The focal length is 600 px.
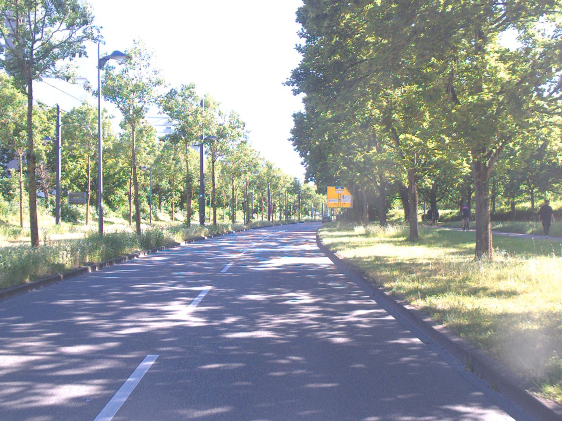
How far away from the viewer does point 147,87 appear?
2386 centimetres

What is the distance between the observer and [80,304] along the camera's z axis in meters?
9.78

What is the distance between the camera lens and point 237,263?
58.0 ft

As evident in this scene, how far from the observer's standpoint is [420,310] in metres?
8.60

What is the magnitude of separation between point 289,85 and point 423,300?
1146cm

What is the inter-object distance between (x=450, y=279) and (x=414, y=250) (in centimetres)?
906

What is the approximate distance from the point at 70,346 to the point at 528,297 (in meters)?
6.91

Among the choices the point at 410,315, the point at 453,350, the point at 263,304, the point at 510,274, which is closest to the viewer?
the point at 453,350

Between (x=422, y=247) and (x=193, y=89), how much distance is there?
17731 mm

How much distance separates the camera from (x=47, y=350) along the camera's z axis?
6.63 m

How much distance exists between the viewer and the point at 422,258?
57.0 ft

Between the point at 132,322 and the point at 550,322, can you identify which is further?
the point at 132,322

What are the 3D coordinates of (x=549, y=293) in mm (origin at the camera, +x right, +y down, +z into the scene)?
(4372, 1298, 9916)

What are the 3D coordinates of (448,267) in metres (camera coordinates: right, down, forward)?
(3.79, 1.24, 13.74)

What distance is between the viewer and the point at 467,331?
276 inches

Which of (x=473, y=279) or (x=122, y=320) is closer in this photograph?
(x=122, y=320)

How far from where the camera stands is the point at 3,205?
182ft

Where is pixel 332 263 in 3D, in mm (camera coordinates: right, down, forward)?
(1540, 1507, 17978)

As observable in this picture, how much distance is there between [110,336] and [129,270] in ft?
27.8

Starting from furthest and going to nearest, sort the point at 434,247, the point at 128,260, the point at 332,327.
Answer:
the point at 434,247
the point at 128,260
the point at 332,327

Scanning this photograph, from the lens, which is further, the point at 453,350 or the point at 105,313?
the point at 105,313

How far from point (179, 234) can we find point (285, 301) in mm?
18615

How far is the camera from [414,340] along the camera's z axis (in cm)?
727
